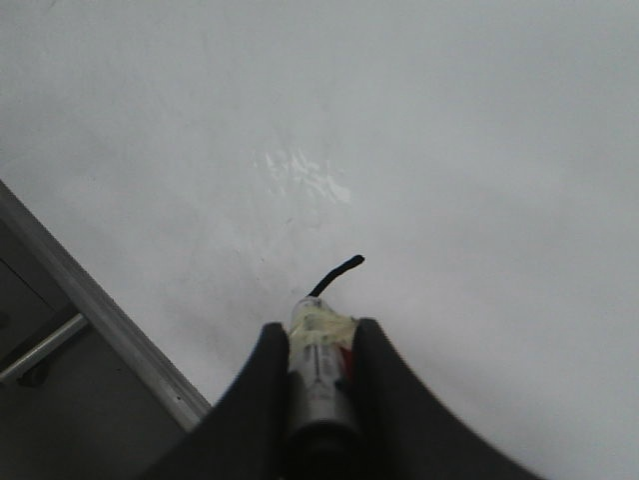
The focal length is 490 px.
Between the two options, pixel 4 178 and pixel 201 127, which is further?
pixel 4 178

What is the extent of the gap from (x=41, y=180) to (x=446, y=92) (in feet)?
0.835

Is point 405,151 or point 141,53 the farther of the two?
point 141,53

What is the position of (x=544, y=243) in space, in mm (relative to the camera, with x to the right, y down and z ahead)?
(72, 4, 160)

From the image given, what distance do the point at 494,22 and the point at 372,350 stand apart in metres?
0.128

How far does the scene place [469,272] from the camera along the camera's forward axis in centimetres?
17.2

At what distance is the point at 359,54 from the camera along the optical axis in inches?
7.66

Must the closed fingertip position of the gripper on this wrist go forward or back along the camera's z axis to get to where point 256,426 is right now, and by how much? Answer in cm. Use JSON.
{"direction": "back", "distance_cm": 4.5}

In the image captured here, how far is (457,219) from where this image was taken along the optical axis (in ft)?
0.573

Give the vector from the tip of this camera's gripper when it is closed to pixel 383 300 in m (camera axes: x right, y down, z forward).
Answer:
(0.023, -0.004, 0.072)

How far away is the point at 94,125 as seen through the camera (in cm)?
27.8

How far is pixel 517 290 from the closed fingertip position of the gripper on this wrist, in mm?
81

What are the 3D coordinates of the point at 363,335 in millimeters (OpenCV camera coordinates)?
(9, 22, 104)

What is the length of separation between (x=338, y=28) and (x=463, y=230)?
0.315 feet

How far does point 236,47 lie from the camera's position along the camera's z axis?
22.7 centimetres

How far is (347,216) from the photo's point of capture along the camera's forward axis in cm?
19.7

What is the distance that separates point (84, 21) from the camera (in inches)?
11.17

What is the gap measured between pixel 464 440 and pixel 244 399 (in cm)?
3.5

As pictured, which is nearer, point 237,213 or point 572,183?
point 572,183

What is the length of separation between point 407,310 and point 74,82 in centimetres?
23.6

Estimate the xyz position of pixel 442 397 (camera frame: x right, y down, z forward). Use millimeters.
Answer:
(43, 60, 177)

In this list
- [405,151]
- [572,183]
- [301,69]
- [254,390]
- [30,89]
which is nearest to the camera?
[254,390]

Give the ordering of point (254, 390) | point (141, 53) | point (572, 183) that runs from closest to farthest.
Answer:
point (254, 390), point (572, 183), point (141, 53)

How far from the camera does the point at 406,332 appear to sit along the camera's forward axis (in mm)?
184

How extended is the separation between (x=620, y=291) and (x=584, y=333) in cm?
1.7

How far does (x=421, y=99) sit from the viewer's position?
7.15 inches

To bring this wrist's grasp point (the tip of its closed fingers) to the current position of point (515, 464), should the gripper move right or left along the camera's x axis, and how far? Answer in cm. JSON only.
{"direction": "right", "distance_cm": 2.4}
